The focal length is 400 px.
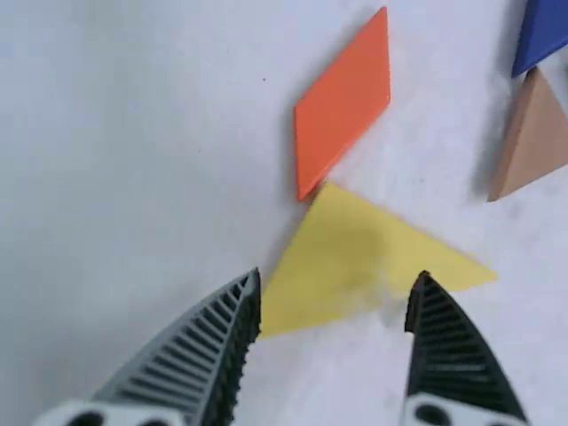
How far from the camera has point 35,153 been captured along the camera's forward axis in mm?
169

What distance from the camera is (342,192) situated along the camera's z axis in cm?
14.6

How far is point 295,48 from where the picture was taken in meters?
0.155

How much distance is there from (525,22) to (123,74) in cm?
15.2

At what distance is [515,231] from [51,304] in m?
0.185

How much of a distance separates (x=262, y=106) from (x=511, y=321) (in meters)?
0.123

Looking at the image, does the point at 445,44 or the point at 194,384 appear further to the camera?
the point at 445,44

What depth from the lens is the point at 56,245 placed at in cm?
16.8

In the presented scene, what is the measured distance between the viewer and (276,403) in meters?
0.156

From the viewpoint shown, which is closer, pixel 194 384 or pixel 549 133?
pixel 194 384

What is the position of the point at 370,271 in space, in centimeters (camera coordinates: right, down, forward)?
(3.1, 2.0, 14.5)

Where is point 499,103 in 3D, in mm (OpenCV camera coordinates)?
(77, -40, 145)

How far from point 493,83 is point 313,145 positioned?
0.225 feet

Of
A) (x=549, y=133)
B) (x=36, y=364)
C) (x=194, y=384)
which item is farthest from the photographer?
(x=36, y=364)

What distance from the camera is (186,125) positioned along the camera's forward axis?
16.1 cm

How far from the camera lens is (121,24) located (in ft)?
0.540

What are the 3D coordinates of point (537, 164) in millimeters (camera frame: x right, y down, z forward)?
(87, -17, 138)

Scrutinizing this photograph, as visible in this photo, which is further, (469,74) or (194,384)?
(469,74)

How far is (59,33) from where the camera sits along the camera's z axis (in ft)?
0.552

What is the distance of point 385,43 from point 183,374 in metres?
0.122

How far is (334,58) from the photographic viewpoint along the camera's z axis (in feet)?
0.502

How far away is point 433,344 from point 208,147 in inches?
4.29

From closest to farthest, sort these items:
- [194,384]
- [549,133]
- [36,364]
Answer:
[194,384]
[549,133]
[36,364]
